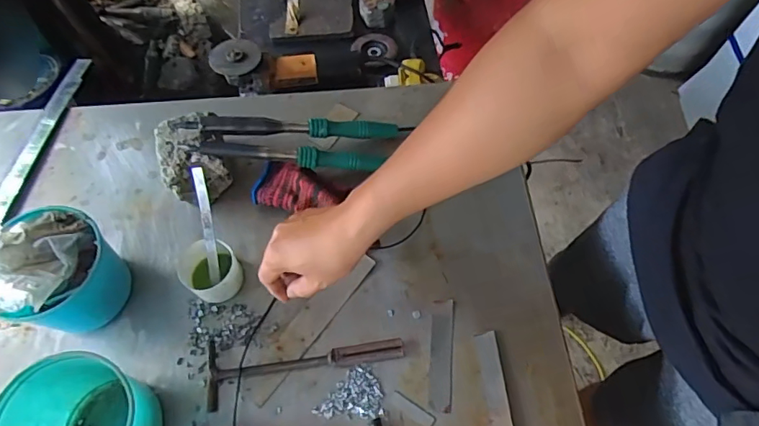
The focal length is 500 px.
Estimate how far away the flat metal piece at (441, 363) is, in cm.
58.2
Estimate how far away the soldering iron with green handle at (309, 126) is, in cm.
68.4
